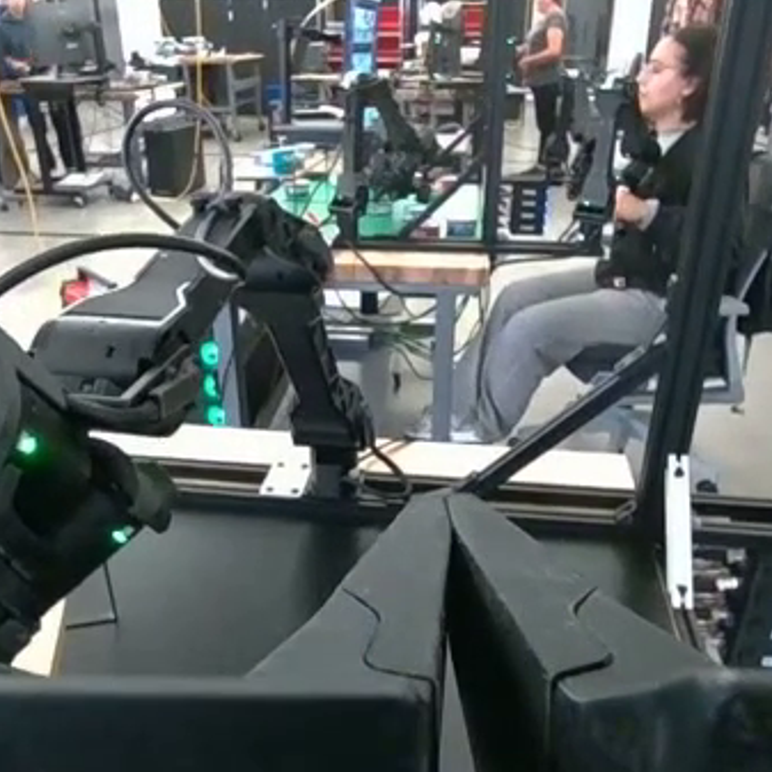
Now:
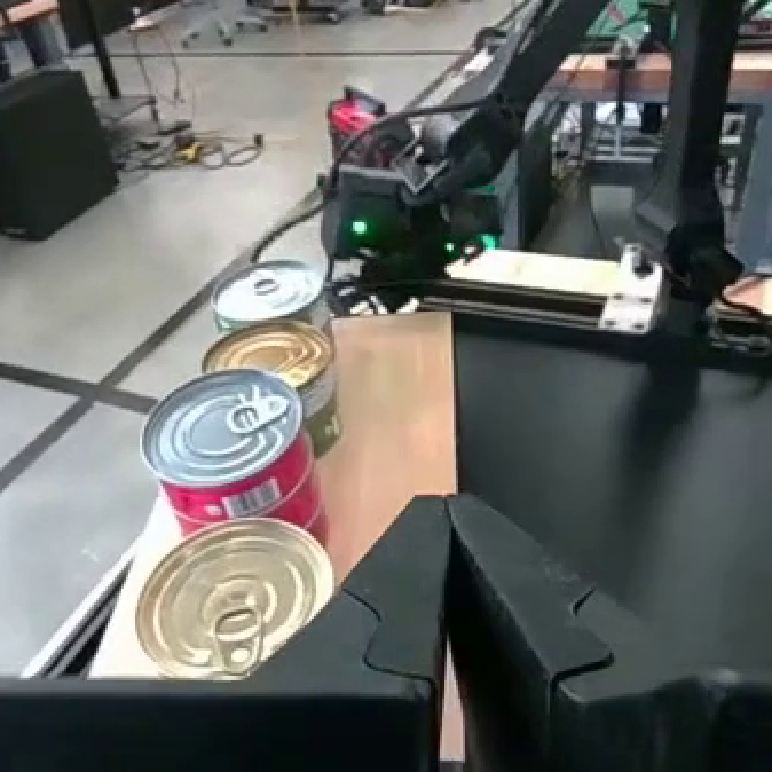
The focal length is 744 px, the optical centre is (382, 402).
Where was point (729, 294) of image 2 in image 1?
[384, 457]
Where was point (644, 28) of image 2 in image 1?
[335, 229]
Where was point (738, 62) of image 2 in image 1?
[410, 261]
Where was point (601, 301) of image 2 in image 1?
[265, 469]
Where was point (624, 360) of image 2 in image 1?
[292, 524]
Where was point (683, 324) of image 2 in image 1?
[332, 486]
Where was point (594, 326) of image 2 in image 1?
[255, 493]
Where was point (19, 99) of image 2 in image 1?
out of view
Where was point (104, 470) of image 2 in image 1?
out of view
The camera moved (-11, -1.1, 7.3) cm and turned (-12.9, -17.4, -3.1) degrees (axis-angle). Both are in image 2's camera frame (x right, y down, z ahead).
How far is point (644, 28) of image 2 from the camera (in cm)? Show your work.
In image 1: (335, 229)
Lens distortion: small
Corrected for the turn = (335, 229) rotated by (12.9, 17.4, 3.1) degrees = (587, 33)
Parallax in x = 587 - 644 = -57 px
Pixels from centre = 587 - 382 = 205 px
Depth = (focal length × move right - pixels from centre × move ahead) / parallax = (744 × (-11) - 205 × 7.3) / (-57) = (-8184 - 1496.5) / (-57) = -9680.5 / (-57) = 169.8 cm
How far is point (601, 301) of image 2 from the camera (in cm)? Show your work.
In image 1: (265, 469)
Lens distortion: small
Corrected for the turn = (265, 469) rotated by (12.9, 17.4, 3.1) degrees = (495, 299)
Parallax in x = 495 - 601 = -106 px
Pixels from centre = 495 - 382 = 113 px
Depth = (focal length × move right - pixels from centre × move ahead) / parallax = (744 × (-11) - 113 × 7.3) / (-106) = (-8184 - 824.9) / (-106) = -9008.9 / (-106) = 85.0 cm
